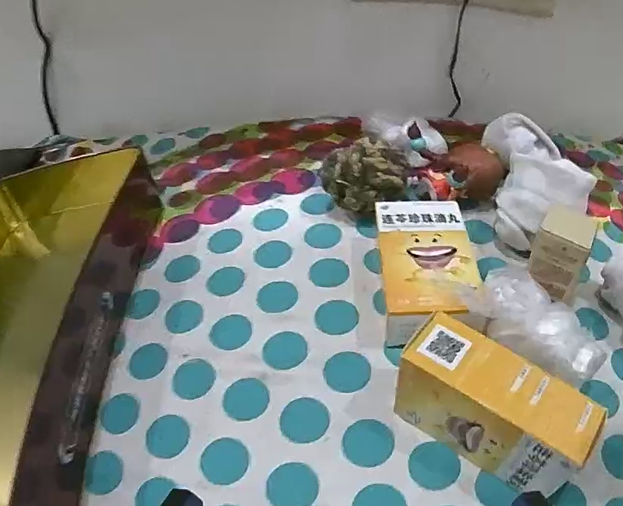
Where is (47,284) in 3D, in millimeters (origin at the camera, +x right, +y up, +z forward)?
(-191, -12, 296)

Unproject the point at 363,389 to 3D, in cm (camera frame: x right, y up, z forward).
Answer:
(2.6, -6.7, 21.9)

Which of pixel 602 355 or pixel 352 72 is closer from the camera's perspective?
pixel 602 355

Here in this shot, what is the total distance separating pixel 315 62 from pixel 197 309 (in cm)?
24.3

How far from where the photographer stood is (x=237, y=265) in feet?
0.95

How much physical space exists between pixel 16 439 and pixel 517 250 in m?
0.33

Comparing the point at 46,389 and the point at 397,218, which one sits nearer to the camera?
the point at 46,389

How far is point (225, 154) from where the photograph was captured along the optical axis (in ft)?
1.27

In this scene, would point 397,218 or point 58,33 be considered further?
point 58,33

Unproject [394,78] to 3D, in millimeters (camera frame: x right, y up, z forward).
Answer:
(68, 158, 388)

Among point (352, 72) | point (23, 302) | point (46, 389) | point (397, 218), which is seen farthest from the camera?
point (352, 72)

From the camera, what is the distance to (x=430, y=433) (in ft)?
0.64

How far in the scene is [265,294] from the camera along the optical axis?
0.885ft

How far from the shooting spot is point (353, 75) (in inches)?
15.38

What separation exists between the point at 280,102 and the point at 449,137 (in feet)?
0.51

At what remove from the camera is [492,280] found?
0.21 metres

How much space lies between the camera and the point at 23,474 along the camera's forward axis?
0.15 m

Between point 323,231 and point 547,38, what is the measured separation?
264mm

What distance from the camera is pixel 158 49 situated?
0.38 m

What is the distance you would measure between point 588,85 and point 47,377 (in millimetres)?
463

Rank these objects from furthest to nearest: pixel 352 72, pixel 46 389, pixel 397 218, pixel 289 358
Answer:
pixel 352 72 > pixel 397 218 > pixel 289 358 > pixel 46 389

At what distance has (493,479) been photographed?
0.584 feet

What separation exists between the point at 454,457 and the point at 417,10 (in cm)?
33.5
